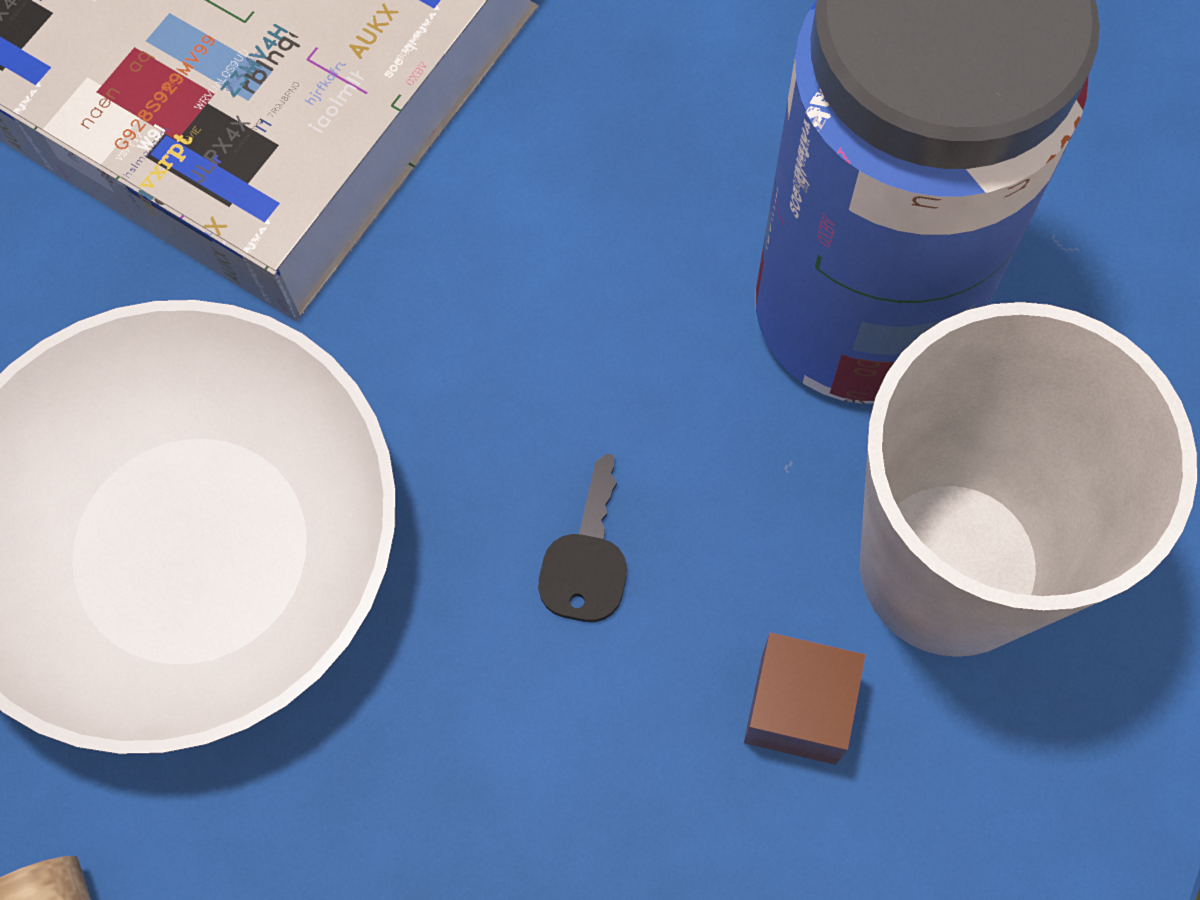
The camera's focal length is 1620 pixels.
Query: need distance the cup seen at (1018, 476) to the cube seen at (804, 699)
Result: Approx. 8 centimetres
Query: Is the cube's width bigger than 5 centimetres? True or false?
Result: False
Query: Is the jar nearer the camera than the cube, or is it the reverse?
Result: The jar
